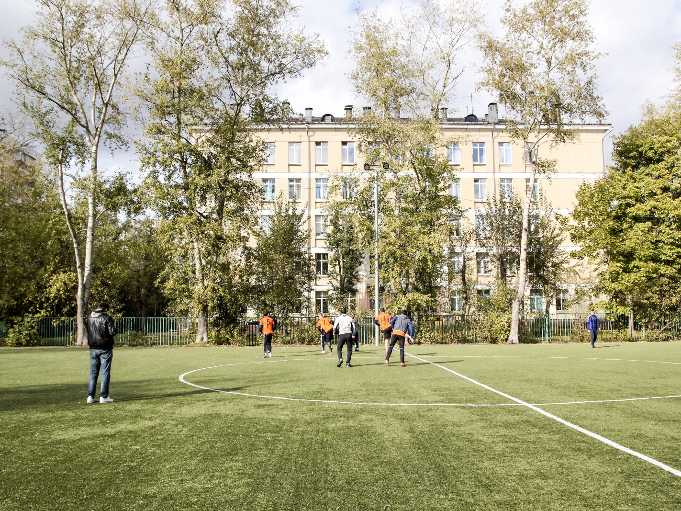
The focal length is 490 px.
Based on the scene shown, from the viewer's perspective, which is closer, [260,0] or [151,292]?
[260,0]

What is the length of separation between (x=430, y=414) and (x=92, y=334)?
22.1ft

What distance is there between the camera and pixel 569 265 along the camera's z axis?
45854 millimetres

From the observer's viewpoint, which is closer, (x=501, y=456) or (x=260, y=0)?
(x=501, y=456)

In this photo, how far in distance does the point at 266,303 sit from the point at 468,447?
1056 inches

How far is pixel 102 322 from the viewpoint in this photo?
385 inches

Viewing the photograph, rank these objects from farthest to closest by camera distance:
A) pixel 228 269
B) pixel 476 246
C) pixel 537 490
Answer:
pixel 476 246, pixel 228 269, pixel 537 490

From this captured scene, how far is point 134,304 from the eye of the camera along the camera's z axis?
47.2 meters

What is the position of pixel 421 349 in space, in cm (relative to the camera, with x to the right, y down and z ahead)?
(445, 516, 2704)

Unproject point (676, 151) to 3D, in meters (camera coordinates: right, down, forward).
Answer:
(23.75, -7.38, 34.65)

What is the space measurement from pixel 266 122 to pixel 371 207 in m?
8.98

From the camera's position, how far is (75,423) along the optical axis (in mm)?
8004

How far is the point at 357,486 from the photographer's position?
5.12 meters

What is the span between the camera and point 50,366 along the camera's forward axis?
684 inches

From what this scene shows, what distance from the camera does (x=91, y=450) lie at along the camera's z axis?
643cm

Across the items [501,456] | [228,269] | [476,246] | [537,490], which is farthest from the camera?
[476,246]

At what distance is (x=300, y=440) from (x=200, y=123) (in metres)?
26.6

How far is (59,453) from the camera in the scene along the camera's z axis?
6313mm

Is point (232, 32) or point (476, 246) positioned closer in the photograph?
point (232, 32)

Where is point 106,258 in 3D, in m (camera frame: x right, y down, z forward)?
(-17.90, 0.25, 37.66)

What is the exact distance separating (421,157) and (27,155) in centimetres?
2995

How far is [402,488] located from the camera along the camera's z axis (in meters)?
5.07

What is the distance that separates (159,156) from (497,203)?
28.8 meters
